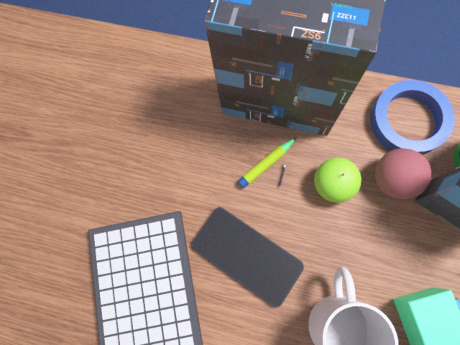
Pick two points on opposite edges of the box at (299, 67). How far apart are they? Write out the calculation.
Real span ≈ 16.6 cm
Endpoints: (213, 67), (366, 67)
Apparent span = 366 - 213 = 153 px
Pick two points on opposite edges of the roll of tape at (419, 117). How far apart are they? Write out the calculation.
Real span ≈ 11.1 cm
Endpoints: (371, 111), (454, 122)
Apparent span = sqrt((454 - 371)^2 + (122 - 111)^2) = 84 px
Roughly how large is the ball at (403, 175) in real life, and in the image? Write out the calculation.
Real span ≈ 6.4 cm
Endpoints: (403, 148), (403, 198)
Apparent span = 198 - 148 = 50 px
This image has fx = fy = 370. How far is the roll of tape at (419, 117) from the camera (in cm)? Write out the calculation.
Distance from the camera = focal length * real span / apparent span = 370 * 11.1 / 84 = 48.9 cm
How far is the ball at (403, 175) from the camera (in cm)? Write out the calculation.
Distance from the camera = focal length * real span / apparent span = 370 * 6.4 / 50 = 47.4 cm
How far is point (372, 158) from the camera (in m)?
0.523
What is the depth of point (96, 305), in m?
0.482
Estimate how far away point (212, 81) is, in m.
0.567
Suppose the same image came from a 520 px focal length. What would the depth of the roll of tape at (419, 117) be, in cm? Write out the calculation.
Distance from the camera = focal length * real span / apparent span = 520 * 11.1 / 84 = 68.7 cm
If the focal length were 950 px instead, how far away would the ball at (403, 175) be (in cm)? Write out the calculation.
Distance from the camera = focal length * real span / apparent span = 950 * 6.4 / 50 = 121.6 cm
